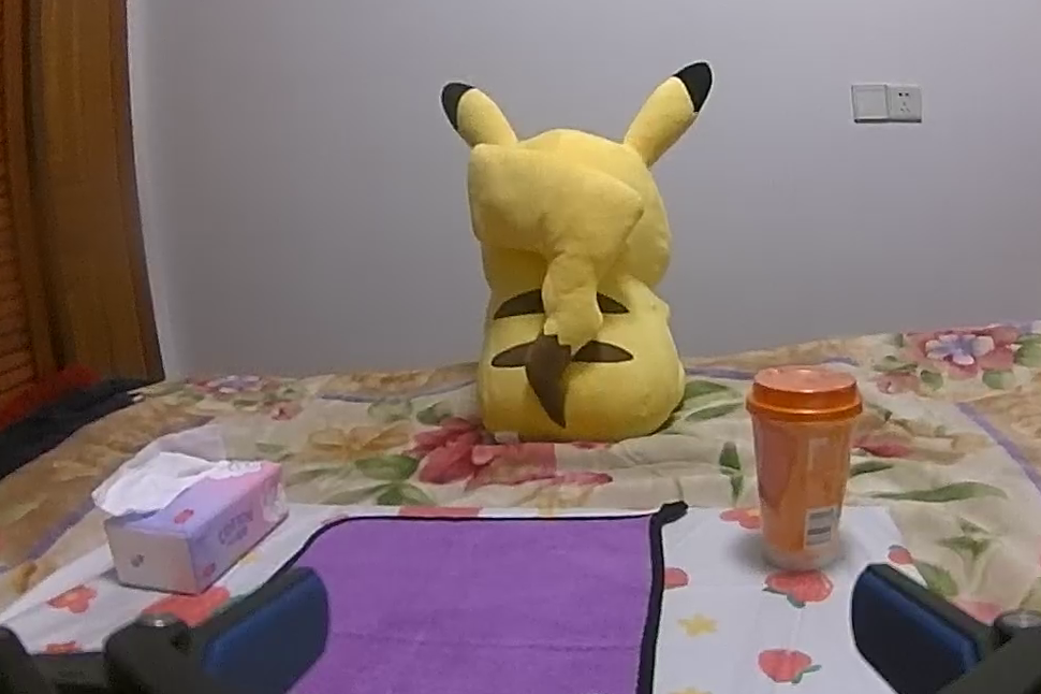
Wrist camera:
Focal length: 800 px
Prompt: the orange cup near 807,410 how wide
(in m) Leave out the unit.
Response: 0.065

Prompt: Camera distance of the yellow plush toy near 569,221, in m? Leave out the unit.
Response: 0.821

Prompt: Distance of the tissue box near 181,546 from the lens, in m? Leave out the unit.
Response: 0.532

